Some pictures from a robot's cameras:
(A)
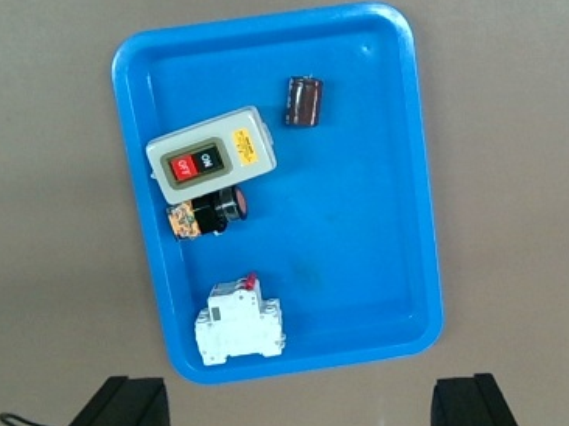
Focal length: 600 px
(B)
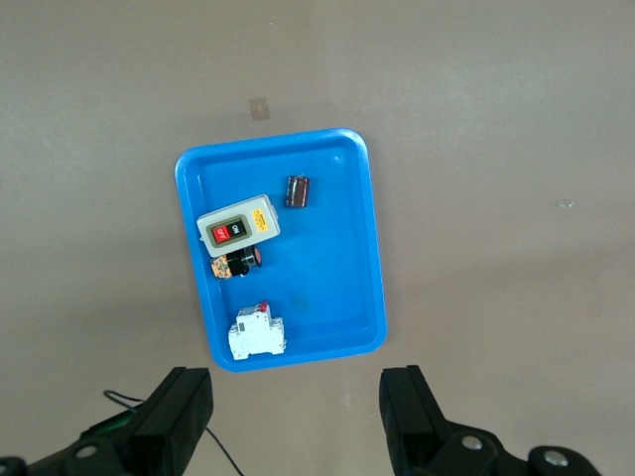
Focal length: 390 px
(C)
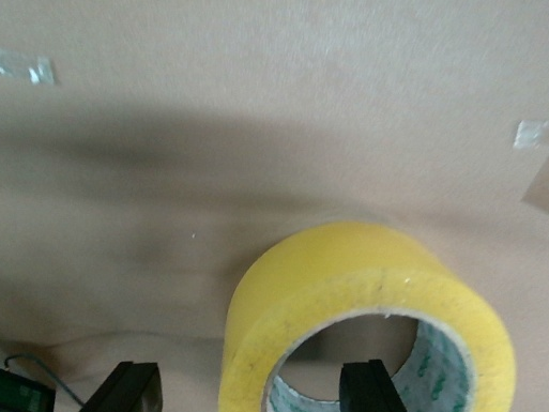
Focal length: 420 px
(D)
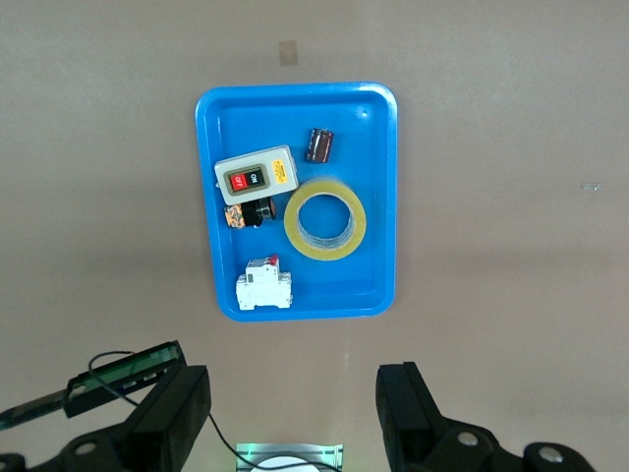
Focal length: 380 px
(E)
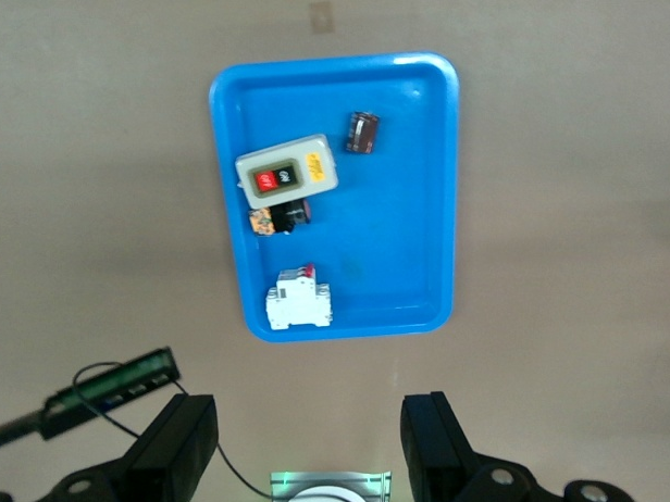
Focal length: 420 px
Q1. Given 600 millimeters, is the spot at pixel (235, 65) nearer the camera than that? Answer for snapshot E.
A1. Yes.

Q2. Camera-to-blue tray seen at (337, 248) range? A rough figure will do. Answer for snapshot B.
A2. 577 millimeters.

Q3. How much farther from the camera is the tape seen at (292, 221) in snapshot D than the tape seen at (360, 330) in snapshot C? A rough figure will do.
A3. 327 millimeters.

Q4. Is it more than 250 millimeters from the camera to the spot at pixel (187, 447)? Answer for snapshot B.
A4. No.

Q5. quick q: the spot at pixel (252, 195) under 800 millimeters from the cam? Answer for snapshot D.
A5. Yes.

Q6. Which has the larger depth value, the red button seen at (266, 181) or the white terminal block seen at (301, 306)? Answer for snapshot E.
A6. The white terminal block.

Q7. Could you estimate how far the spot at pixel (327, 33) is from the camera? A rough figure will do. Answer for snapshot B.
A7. 519 millimeters.

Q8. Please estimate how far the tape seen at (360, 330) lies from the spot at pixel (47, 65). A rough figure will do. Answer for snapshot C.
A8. 167 millimeters.

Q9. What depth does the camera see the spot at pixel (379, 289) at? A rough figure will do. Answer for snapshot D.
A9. 581 millimeters.

